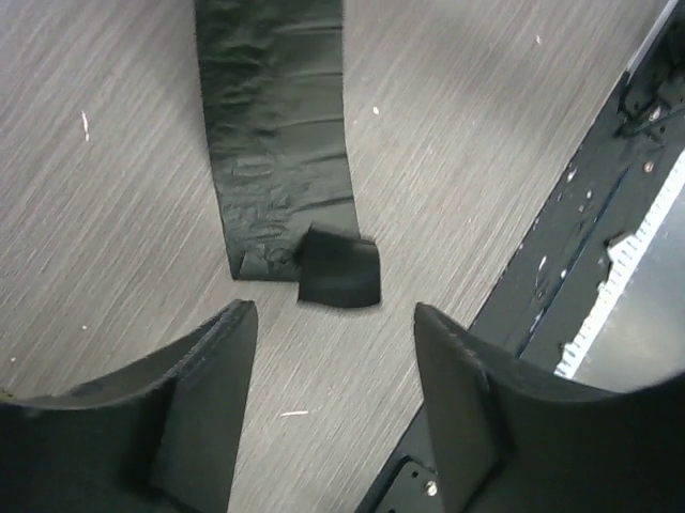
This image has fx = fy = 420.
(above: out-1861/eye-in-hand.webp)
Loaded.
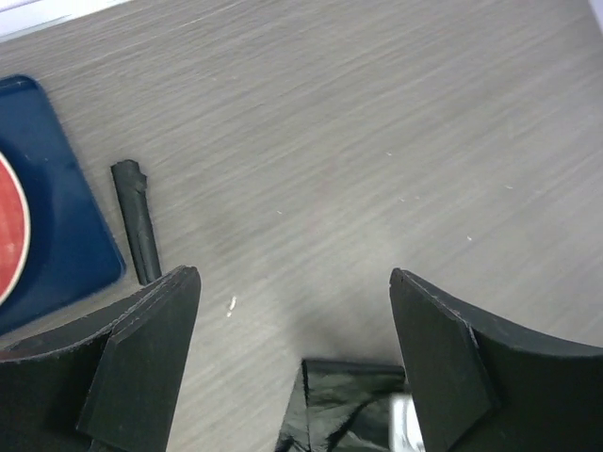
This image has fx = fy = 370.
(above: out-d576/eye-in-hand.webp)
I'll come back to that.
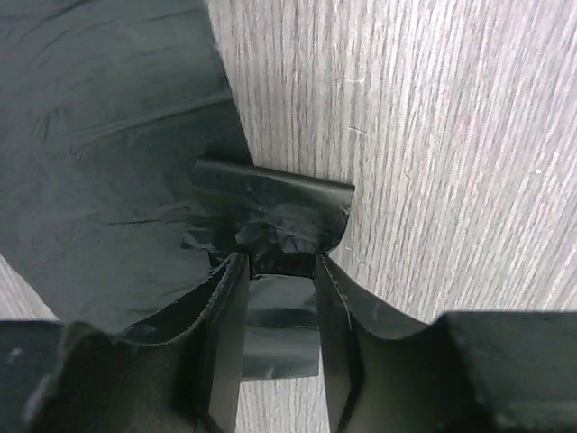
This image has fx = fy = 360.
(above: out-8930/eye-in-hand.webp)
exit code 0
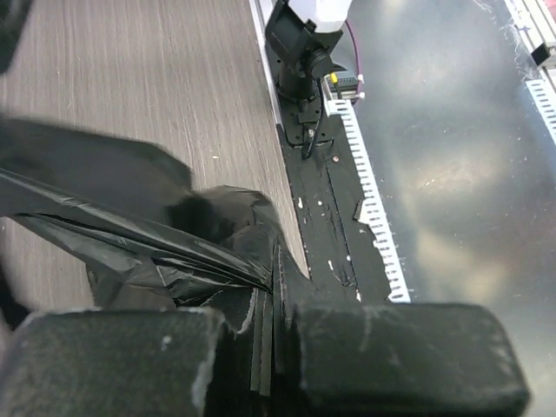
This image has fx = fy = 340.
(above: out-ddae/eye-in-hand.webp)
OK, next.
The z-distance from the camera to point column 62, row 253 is 0.422 metres.
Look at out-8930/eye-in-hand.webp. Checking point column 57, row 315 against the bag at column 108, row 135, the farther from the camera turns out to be point column 57, row 315.
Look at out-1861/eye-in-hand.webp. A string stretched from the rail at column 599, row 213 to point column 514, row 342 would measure 0.164 metres.
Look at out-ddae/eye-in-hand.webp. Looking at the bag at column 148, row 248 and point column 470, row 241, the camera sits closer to the bag at column 148, row 248.
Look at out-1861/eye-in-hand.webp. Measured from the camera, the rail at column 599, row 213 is 0.433 metres away.
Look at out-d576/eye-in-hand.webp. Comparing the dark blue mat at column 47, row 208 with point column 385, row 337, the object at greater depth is point column 385, row 337.
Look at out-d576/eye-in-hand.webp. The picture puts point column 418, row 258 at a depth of 0.455 metres.
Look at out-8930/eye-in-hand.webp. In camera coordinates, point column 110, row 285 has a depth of 0.158 metres.
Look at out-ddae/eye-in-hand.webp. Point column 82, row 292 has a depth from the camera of 0.411 metres.
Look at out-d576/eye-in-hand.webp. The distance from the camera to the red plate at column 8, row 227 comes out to 0.323 metres.
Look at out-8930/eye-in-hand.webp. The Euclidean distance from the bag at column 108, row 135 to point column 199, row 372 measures 0.092 metres.
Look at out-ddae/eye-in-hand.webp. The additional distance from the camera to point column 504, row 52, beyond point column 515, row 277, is 0.137 metres.
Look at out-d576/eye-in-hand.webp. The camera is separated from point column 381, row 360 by 0.436 metres.
